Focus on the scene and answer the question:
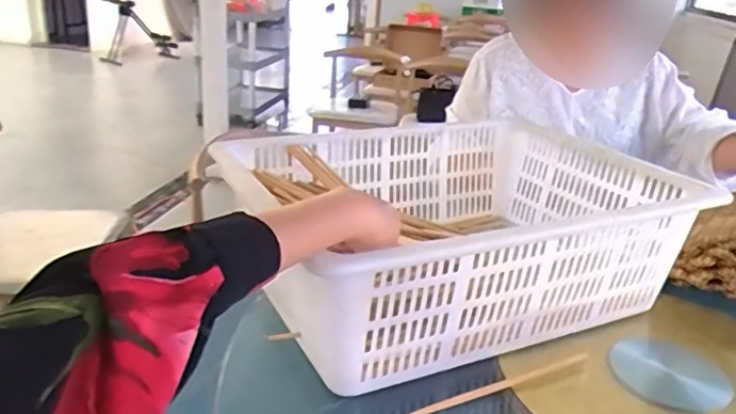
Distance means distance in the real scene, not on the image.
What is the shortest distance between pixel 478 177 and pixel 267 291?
43.0cm

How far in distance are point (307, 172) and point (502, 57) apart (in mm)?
552

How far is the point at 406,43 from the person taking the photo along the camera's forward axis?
2.78 meters

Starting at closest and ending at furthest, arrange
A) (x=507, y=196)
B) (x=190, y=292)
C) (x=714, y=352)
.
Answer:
(x=190, y=292)
(x=714, y=352)
(x=507, y=196)

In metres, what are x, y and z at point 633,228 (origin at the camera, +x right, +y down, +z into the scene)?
(0.280, 0.023, 0.633)

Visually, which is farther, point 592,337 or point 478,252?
point 592,337

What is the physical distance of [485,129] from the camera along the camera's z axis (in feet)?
2.98

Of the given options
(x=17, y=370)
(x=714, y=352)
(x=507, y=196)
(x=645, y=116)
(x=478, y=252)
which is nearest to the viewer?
(x=17, y=370)

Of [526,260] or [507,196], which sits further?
[507,196]

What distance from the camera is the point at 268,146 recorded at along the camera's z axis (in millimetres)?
781

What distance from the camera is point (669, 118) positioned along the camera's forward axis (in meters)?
1.13

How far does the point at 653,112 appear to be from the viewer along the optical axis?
1137 millimetres

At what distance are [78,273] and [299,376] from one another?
33.2 cm

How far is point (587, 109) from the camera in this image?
115.5 centimetres

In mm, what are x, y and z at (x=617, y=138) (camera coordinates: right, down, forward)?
(479, -132, 1153)

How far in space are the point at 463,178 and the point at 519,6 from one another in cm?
54.7

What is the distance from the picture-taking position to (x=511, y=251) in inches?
22.30

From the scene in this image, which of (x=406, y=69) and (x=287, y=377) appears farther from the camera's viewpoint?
(x=406, y=69)

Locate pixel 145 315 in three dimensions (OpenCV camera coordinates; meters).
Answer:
(-0.128, 0.062, 0.344)

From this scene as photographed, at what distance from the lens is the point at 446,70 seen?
8.401 ft

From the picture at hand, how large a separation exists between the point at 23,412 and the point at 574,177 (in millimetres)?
753

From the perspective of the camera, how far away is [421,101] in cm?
235.0

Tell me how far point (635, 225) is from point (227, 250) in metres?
0.44
